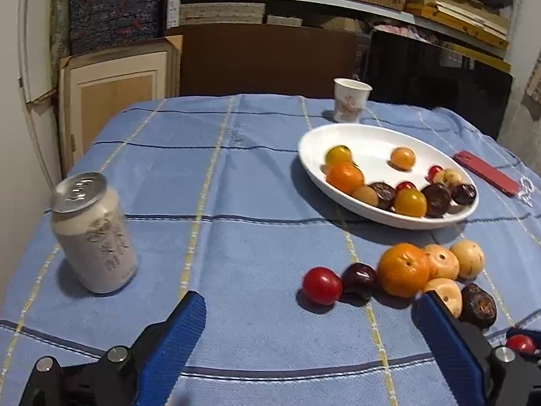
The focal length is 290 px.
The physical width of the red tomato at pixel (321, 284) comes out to 0.032 metres.
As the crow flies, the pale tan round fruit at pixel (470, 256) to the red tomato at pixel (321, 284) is 0.160 metres.
